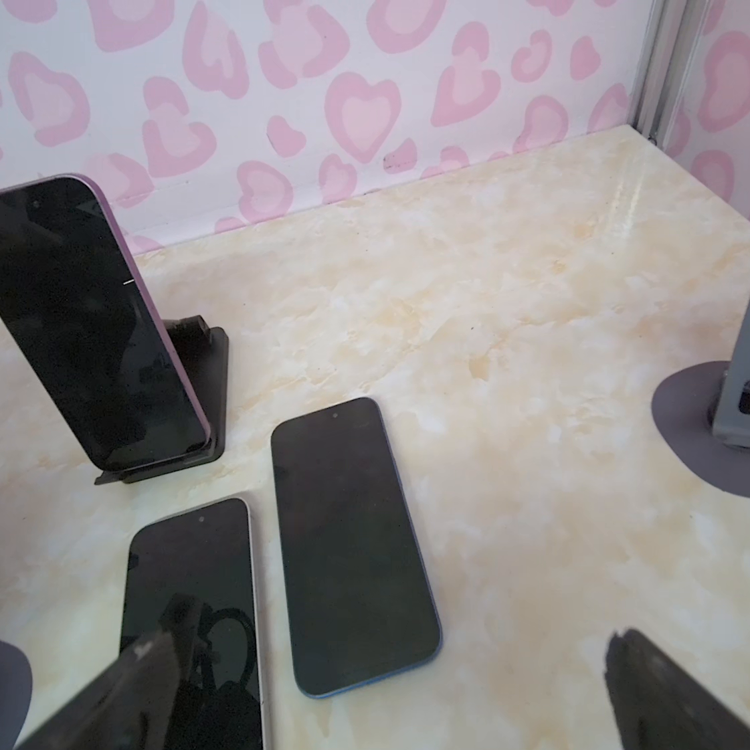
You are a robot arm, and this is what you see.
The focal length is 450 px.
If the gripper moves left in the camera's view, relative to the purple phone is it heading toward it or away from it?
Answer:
toward it
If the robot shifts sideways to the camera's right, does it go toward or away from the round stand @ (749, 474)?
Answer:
toward
